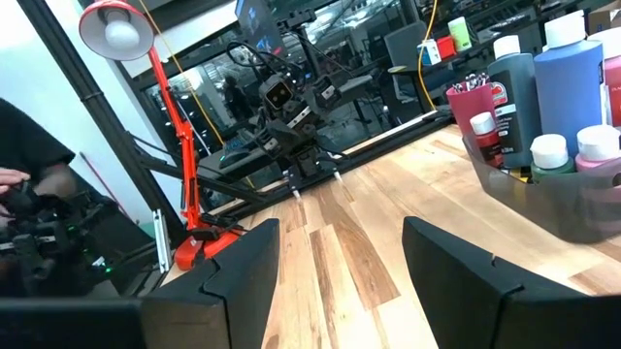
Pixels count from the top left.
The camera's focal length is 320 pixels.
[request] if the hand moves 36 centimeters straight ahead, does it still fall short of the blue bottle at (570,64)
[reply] No
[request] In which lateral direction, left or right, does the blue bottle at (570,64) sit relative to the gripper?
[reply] right
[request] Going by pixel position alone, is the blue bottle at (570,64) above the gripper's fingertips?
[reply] Yes
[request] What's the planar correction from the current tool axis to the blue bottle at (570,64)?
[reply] Right 21.2 centimeters, up 5.0 centimeters
